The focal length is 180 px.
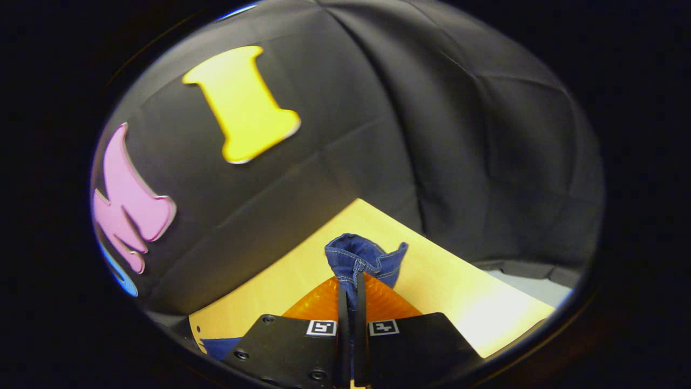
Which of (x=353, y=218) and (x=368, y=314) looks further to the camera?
(x=353, y=218)

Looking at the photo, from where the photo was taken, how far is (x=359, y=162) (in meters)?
0.49

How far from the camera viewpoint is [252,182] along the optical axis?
1.135ft

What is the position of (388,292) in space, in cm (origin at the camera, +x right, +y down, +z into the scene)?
(2.7, 6.8, 9.3)

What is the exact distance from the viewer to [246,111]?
0.860 feet

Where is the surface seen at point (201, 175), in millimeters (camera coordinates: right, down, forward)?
(-305, -56, 265)

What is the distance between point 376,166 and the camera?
1.731 ft

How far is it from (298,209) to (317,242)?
11.6cm

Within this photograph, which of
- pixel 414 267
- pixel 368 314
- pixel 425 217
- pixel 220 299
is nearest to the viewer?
pixel 368 314

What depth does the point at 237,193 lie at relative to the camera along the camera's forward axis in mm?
332

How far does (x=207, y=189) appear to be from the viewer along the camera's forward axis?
11.18 inches

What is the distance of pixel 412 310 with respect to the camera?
69 mm

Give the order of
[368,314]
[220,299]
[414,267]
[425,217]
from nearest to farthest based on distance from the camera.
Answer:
[368,314] → [414,267] → [220,299] → [425,217]

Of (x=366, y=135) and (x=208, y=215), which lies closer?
(x=208, y=215)

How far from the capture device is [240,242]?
37.2cm

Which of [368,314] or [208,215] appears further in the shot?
[208,215]

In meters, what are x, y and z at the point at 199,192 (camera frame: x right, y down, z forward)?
(-0.319, -0.017, 0.273)

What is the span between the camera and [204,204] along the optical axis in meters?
0.29

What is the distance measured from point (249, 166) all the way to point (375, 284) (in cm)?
34.9

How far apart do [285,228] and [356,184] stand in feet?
0.82

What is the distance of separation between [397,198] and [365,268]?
1.714ft

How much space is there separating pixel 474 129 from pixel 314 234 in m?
0.58

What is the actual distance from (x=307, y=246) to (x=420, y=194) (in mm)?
460
